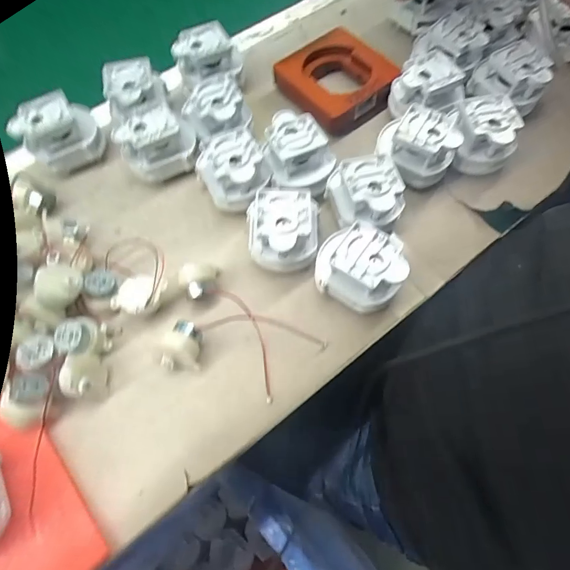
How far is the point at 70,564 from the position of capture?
24.2 cm

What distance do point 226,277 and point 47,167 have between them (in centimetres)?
20.3

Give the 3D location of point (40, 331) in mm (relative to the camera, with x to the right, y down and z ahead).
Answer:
(-195, 37, 303)

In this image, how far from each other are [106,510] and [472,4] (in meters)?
0.588

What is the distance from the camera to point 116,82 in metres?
0.363

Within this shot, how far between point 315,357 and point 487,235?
19.5 cm

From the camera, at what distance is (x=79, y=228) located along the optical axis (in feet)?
1.100

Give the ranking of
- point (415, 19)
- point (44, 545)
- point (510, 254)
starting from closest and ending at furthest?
point (44, 545)
point (510, 254)
point (415, 19)

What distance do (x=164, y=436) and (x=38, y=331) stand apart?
0.433ft

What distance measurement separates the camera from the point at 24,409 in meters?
0.267

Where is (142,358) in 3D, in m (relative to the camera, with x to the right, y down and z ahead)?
(-0.116, 0.060, 0.308)

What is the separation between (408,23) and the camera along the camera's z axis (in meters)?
0.457

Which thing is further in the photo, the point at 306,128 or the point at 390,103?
the point at 390,103

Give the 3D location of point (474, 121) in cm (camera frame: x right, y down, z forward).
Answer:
(17.0, -14.7, 34.3)

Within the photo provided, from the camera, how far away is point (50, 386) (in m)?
0.284

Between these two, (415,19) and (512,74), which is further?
(415,19)

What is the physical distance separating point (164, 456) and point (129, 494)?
0.032m

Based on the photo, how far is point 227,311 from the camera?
0.328 metres

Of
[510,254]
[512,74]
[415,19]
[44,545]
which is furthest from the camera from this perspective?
[415,19]

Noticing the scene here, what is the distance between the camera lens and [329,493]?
41.8cm

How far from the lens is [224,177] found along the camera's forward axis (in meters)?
0.321

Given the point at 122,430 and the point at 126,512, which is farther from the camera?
the point at 122,430

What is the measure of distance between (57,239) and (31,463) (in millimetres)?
172
